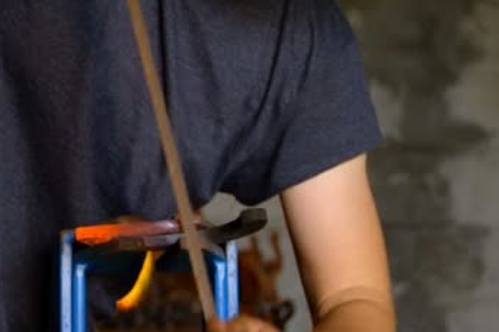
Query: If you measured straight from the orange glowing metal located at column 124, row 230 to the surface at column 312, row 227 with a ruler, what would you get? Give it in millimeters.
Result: 289 mm
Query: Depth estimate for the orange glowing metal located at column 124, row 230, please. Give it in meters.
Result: The depth is 1.847 m.
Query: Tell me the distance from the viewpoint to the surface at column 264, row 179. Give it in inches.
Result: Maybe 81.0 in.
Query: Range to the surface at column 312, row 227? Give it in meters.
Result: 2.057 m.
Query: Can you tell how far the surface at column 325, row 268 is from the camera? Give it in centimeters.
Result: Close to 205.1 cm.
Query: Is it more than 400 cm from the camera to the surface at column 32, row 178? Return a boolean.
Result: False
